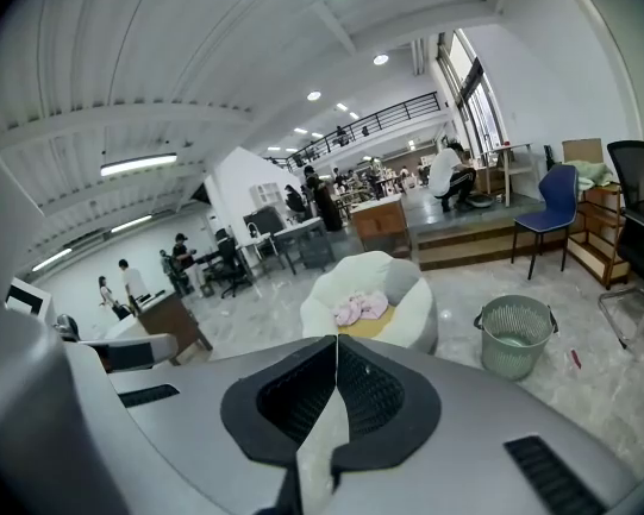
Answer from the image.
Question: Which has more distance from the camera: the clothes at (361, 307) or point (300, 134)?
Answer: point (300, 134)

Question: Which is further off, point (236, 223) or point (295, 164)?
Answer: point (295, 164)

Question: Estimate, in the real 3D scene, the distance from the clothes at (361, 307) to point (255, 234). (in meters) No need to be exact.
Answer: 3.1 m

